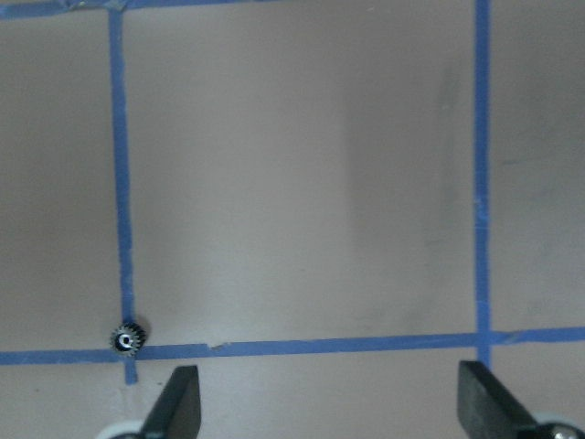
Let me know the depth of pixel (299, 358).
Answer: Close to 29.9cm.
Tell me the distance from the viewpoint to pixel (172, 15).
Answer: It's about 28.5cm away.
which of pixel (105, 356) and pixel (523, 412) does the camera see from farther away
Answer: Farther: pixel (105, 356)
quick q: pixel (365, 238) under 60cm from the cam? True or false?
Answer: True.
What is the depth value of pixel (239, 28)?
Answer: Its depth is about 28.4cm.
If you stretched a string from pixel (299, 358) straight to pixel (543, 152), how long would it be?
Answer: About 21.8cm, straight-line.
